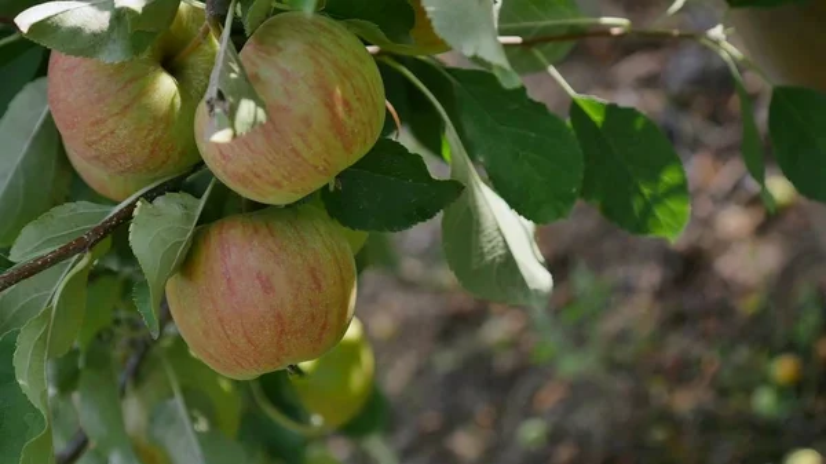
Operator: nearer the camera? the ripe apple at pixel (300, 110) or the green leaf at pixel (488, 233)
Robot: ripe apple
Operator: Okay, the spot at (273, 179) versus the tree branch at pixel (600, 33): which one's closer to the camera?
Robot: spot at (273, 179)
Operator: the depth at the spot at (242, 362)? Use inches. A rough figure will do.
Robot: 21
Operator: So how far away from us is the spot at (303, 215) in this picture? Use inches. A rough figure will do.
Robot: 21
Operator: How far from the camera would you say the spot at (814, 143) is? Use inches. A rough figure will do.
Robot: 26
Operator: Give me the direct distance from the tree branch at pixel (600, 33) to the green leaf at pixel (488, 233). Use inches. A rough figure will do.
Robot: 6
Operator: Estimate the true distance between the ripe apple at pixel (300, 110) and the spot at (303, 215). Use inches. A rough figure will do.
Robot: 2
